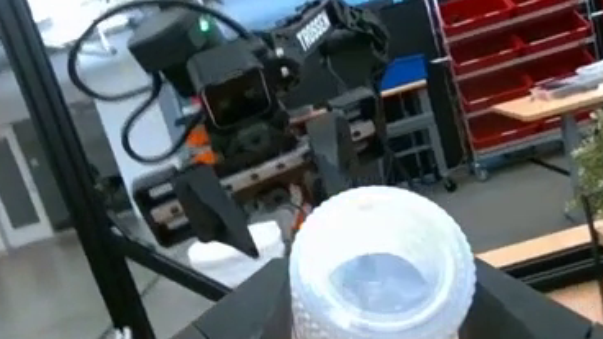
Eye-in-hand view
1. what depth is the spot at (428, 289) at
9.3 cm
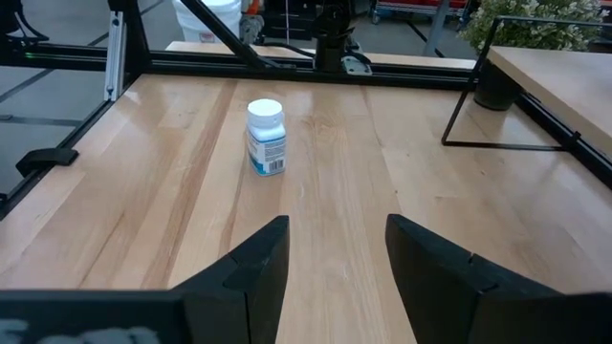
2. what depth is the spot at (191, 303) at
3.7 cm
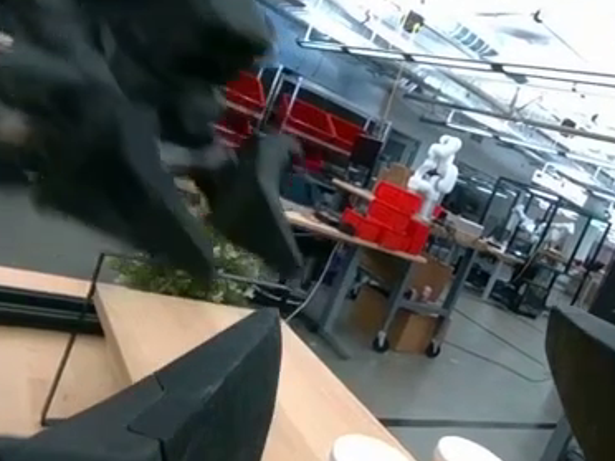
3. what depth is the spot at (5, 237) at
331.0 cm
